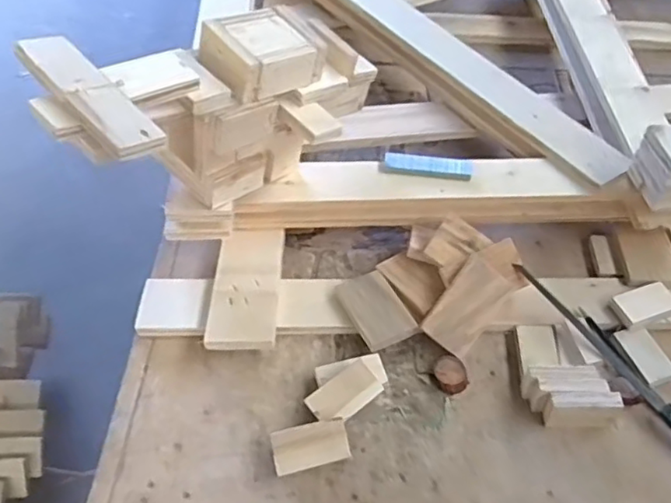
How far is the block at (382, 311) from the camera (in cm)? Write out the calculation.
Opposite edges: (353, 278), (399, 342)
True size ≈ 8.9 cm
Size in the image = √((399 - 353)² + (342 - 278)²) = 79 px
Focal length ≈ 610 px
Depth = focal length · true size / size in the image = 610 · 8.9 / 79 = 68.7 cm
